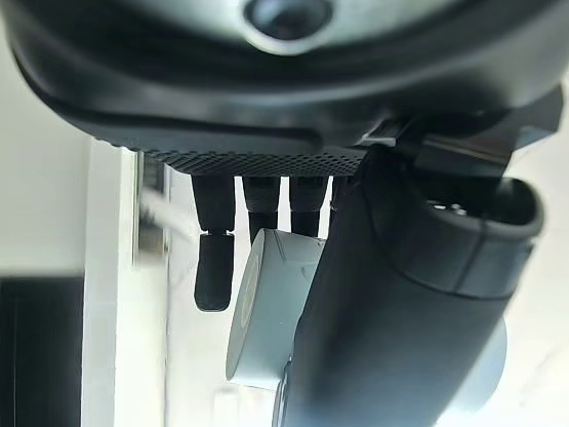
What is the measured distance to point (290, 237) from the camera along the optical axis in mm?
137

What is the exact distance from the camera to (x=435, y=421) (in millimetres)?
75

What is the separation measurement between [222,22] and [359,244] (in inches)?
1.88

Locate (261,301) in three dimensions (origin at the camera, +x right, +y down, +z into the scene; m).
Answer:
(-0.008, 0.032, 0.112)

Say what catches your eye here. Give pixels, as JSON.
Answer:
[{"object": "cup", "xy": [272, 312]}]

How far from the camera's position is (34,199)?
0.432 m

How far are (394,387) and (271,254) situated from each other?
6.7cm

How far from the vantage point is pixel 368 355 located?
7.2 cm

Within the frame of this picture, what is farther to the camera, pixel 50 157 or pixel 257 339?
pixel 50 157

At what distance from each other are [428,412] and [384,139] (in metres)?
0.066

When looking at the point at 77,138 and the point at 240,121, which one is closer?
the point at 240,121

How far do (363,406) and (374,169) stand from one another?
58mm

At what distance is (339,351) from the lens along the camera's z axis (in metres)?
0.074

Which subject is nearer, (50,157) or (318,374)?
(318,374)

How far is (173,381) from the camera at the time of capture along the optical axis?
37.19 inches

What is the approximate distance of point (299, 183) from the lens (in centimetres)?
16.1

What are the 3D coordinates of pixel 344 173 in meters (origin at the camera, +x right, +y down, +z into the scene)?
(0.023, -0.015, 0.122)

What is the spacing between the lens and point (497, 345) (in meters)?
0.111
